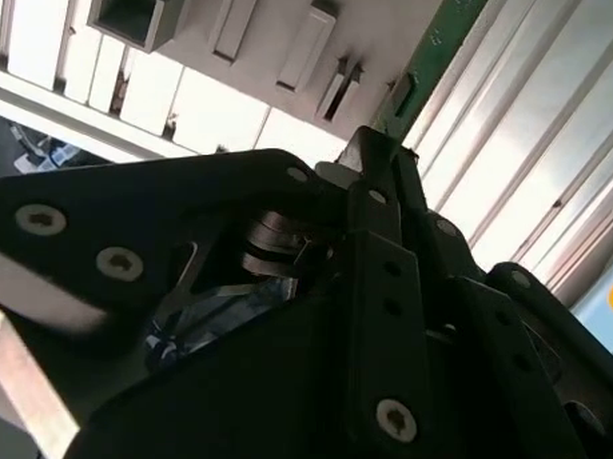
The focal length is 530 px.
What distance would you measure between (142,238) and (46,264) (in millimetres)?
15

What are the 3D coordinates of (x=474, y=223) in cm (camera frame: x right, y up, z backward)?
(12.8, 0.5, -39.4)

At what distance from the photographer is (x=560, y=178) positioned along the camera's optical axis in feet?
1.189

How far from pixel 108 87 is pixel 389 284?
334mm

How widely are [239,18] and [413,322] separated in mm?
275

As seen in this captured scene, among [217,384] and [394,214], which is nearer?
[217,384]

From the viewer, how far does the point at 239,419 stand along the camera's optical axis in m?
0.067

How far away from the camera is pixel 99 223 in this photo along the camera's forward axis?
0.271ft

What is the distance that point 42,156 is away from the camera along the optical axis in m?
1.362

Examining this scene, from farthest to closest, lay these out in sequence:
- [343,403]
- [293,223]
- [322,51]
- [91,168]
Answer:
[322,51] → [293,223] → [91,168] → [343,403]

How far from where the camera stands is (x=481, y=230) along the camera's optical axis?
39.6cm

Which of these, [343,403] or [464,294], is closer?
[343,403]

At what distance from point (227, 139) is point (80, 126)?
0.357ft

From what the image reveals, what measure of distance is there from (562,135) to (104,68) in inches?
12.36

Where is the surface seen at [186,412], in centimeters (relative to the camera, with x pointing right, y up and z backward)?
(-1.4, -2.2, -6.5)

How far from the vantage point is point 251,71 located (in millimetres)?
339

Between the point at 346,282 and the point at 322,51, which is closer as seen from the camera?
the point at 346,282

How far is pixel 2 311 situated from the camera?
0.076 m

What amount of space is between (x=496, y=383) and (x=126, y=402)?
0.052 metres

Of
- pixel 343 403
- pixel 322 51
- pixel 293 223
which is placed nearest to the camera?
pixel 343 403

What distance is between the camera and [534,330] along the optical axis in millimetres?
111

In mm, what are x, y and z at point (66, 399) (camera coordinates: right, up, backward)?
(-30, -21, -70)

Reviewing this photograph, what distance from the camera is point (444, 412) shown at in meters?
0.082
